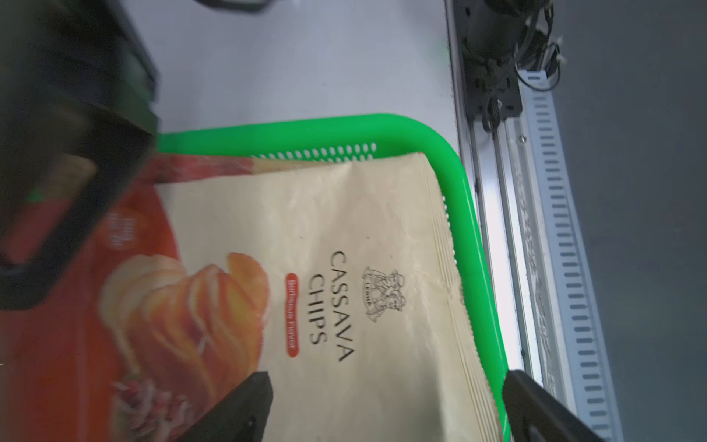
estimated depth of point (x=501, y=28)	27.1 centimeters
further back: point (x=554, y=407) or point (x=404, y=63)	point (x=404, y=63)
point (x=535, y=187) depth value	29.6 centimeters
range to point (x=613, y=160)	30.6 centimeters
